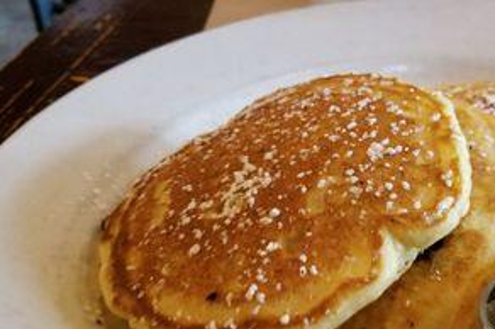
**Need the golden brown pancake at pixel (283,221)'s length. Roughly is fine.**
Estimated 0.11 meters.

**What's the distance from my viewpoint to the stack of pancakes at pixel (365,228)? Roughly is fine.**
Estimated at 0.34 meters.

